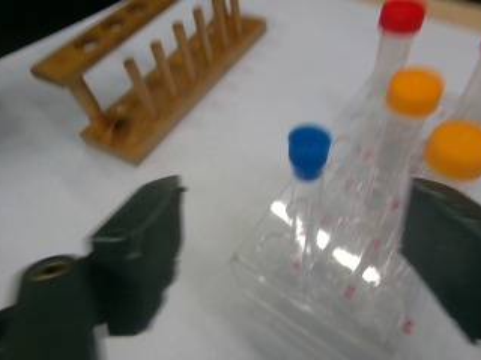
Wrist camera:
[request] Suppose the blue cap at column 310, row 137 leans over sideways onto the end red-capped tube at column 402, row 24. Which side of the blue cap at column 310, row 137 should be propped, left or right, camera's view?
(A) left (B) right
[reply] B
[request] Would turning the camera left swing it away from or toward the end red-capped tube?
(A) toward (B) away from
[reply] B
